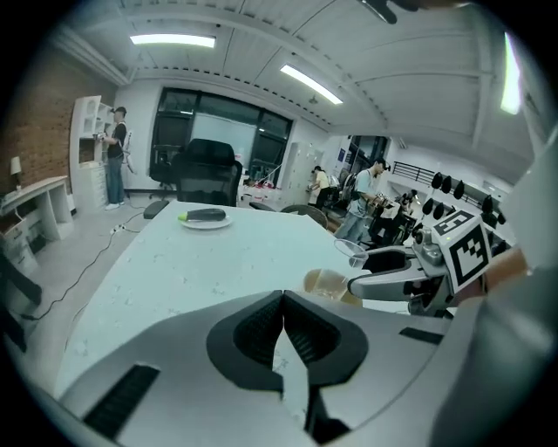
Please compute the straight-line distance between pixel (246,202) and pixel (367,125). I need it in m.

3.68 m.

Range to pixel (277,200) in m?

3.67 m.

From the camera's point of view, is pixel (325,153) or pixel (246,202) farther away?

Pixel (325,153).

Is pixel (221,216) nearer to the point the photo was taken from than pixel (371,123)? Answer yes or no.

Yes.

